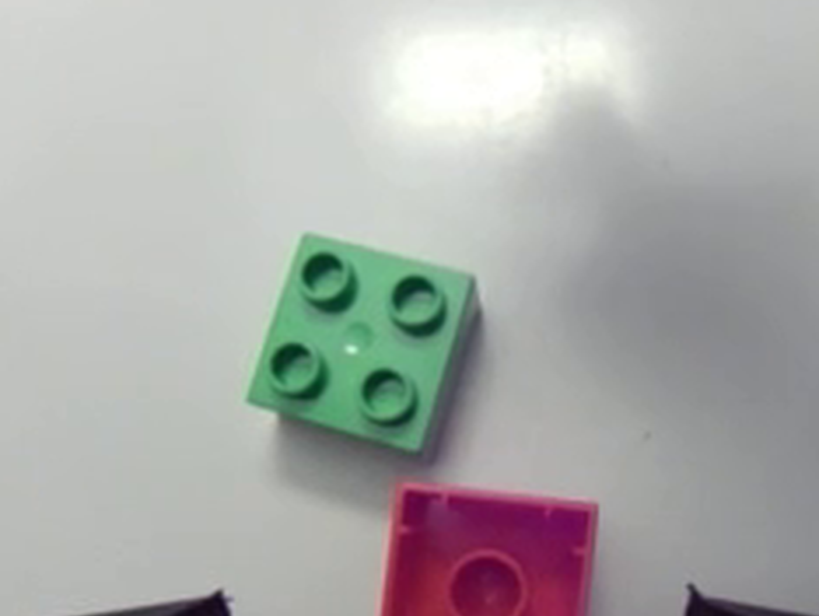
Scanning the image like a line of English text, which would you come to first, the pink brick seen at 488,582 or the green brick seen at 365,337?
the green brick
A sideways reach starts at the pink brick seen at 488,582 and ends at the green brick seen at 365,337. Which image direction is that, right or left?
left
